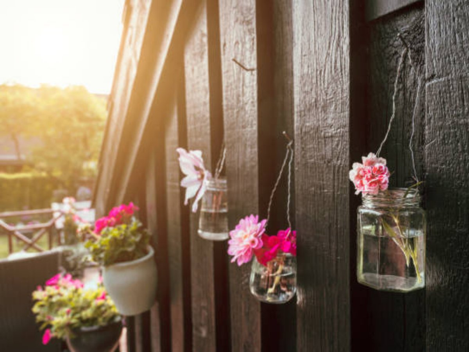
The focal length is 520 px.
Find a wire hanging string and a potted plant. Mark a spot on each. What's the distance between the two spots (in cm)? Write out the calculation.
Wire hanging string: at (394, 98), depth ≈ 63.3 cm
Potted plant: at (125, 259), depth ≈ 135.3 cm
Gap across the image ≈ 56.8 cm
Depth gap = 135.3 − 63.3 = 72.0 cm
Total distance = √(gap across the image² + depth gap²) = √(56.8² + 72.0²) = 91.7 cm
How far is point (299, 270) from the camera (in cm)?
77.0
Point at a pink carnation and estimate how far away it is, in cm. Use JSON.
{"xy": [246, 239], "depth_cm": 73.7}
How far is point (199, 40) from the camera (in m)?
1.045
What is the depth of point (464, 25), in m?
0.559
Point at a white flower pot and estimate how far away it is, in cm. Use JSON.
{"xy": [132, 284], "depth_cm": 133.0}
